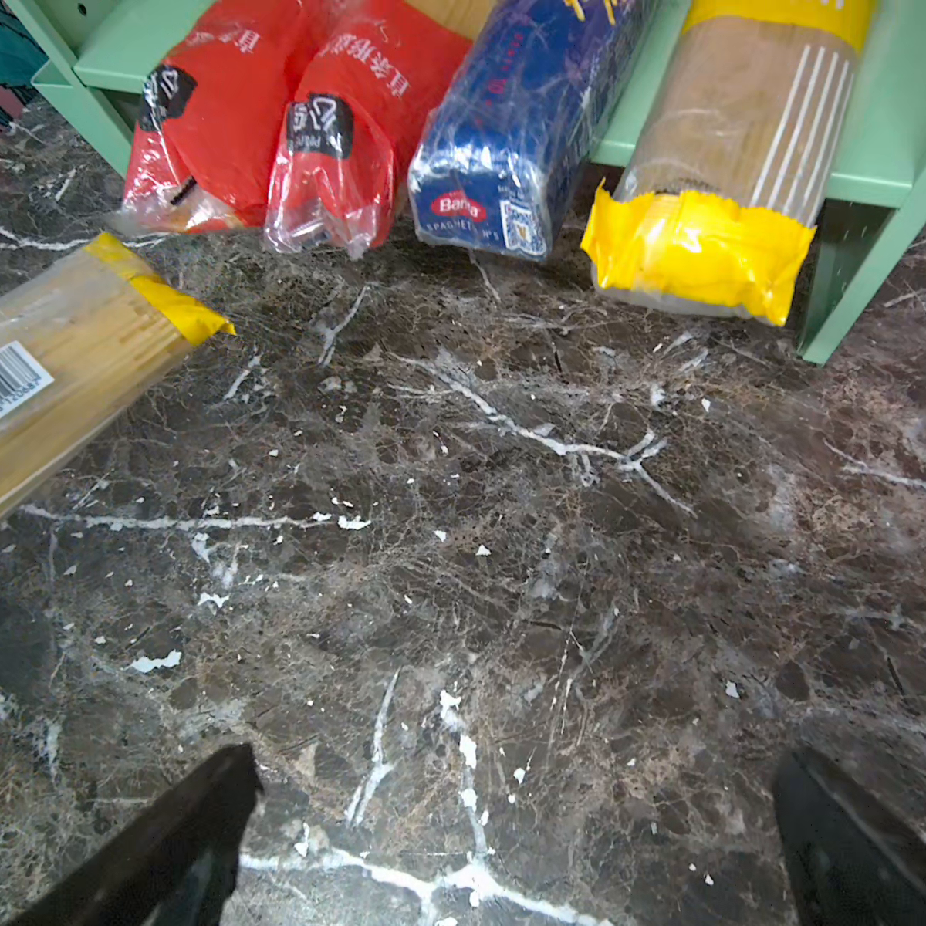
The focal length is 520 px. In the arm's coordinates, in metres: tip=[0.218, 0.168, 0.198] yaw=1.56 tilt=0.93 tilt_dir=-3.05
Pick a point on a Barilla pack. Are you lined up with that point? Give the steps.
Barilla pack: pixel (515, 126)
Where the gripper would land if lowered vertically: (559, 758)
Offset right in the picture ≈ 0.003 m
Offset up in the picture ≈ 0.196 m
Picture right, in the arm's axes = (cos(yaw), sin(yaw)) = (cos(1.56), sin(1.56)) = (0.011, 1.000)
Picture up, in the arm's axes = (-sin(yaw), cos(yaw)) = (-1.000, 0.011)
Move = offset right × picture right + offset up × picture up = 0.003 × (0.011, 1.000) + 0.196 × (-1.000, 0.011) = (-0.196, 0.005) m
New position = tip + move = (0.218, 0.168) + (-0.196, 0.005) = (0.022, 0.173) m
Distance to move = √((-0.196)² + 0.005²) = 0.196 m
Lined up (within 0.02 m)? 0.196 ≥ 0.02, so no
